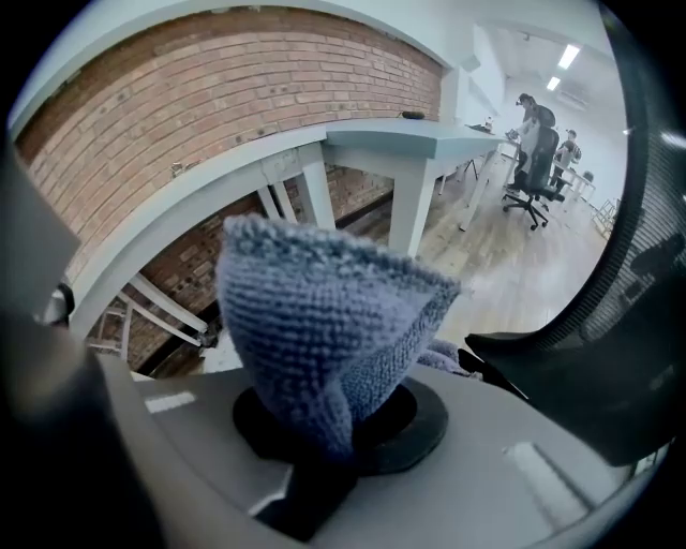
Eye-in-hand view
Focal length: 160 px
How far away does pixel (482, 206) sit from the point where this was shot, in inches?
about 54.4 inches
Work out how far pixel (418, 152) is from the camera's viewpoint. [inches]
about 6.4 inches
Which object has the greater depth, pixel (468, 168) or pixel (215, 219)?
pixel (468, 168)
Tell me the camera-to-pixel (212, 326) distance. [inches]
about 32.6 inches
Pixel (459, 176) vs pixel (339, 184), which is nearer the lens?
pixel (339, 184)
